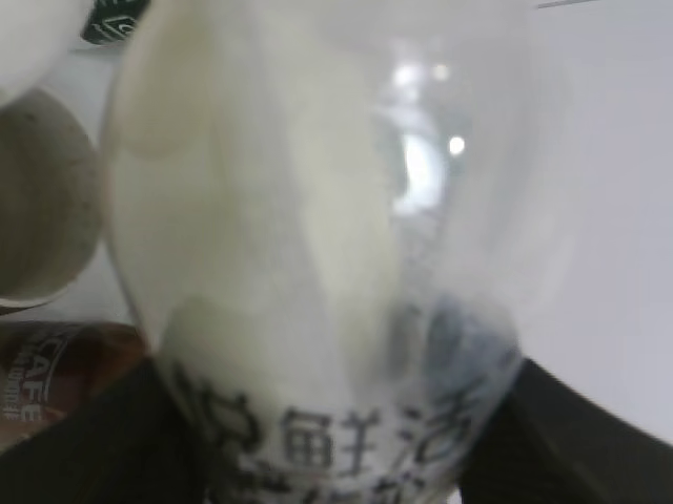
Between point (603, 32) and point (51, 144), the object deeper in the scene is point (603, 32).
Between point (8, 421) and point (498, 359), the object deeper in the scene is point (8, 421).
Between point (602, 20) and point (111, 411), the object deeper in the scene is point (602, 20).
